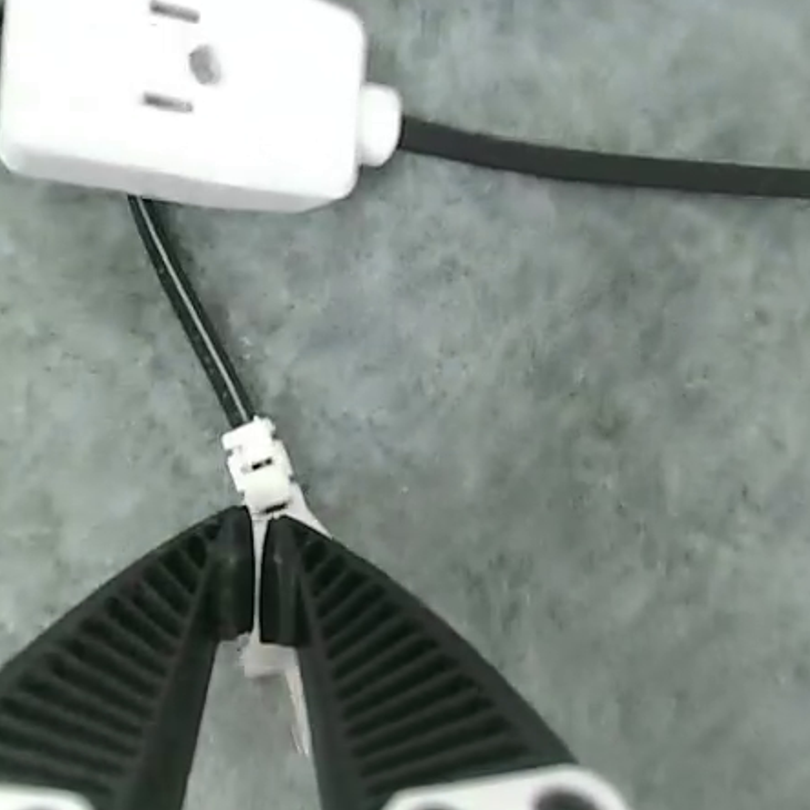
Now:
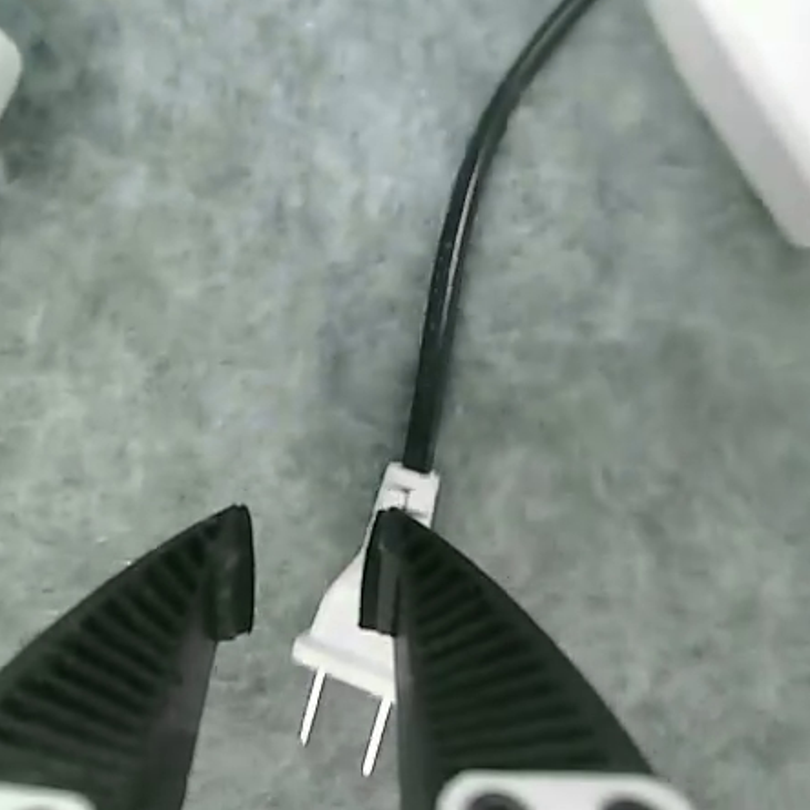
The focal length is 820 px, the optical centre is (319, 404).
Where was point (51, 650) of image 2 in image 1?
on the gripper
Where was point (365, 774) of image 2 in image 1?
out of view
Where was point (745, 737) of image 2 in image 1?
out of view
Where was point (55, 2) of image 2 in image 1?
out of view
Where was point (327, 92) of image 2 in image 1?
hidden
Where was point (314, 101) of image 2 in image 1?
hidden
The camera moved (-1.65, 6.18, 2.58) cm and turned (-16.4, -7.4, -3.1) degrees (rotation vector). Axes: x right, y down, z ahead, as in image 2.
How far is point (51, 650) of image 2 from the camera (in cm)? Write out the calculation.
Match in image 1: it moves with the camera, so can't triangulate
Depth ≈ 9.5 cm
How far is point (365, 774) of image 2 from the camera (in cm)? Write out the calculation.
Match in image 1: out of view, so can't triangulate
Depth ≈ 16.6 cm
